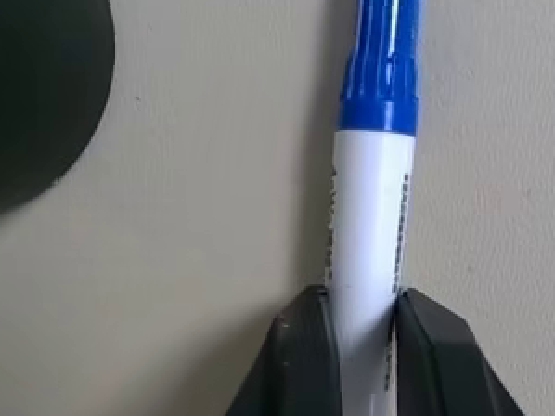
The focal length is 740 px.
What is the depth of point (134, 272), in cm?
13.6
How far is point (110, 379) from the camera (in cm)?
13.8
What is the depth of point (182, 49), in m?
0.133
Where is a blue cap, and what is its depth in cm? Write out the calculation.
Location: (379, 101)
Edge pixels: (355, 28), (417, 33)
Size in the image = √((417 − 355)² + (33 − 28)²) = 62 px
Actual size ≈ 1.0 cm
Depth = focal length × actual size ÷ size in the image = 740 × 1.0 ÷ 62 = 11.9 cm
